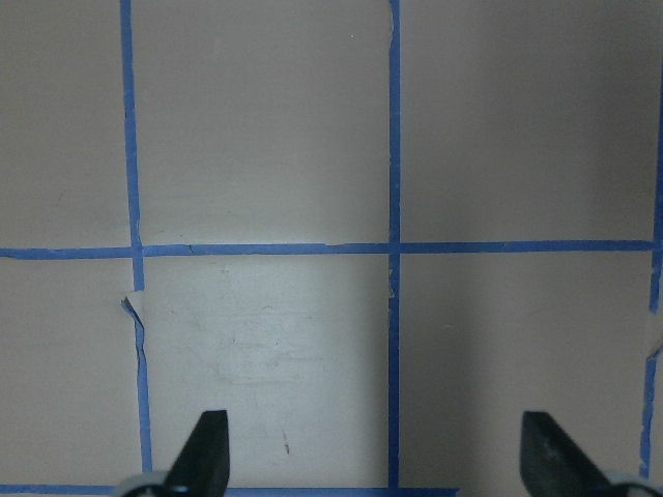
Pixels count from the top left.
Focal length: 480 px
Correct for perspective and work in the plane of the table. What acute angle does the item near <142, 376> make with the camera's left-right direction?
85 degrees
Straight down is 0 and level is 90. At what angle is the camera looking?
5 degrees
